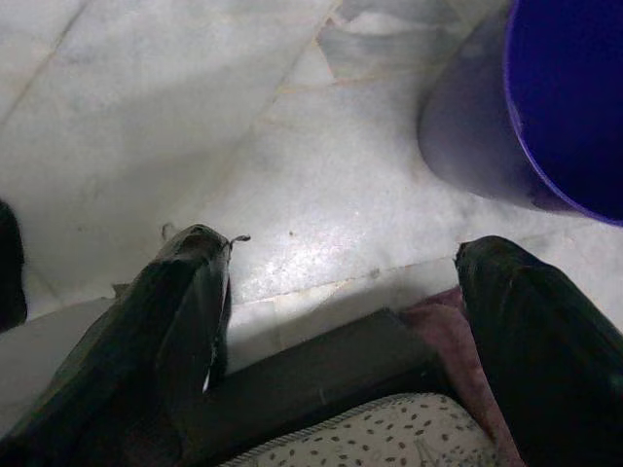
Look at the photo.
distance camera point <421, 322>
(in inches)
approximately 19.8 in
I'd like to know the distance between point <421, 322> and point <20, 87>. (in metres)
approximately 0.610 m
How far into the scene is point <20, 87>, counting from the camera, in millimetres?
approximately 530 mm
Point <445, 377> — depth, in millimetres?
approximately 396 mm
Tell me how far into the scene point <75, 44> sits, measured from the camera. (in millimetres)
approximately 534 mm
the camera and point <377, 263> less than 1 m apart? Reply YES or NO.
YES
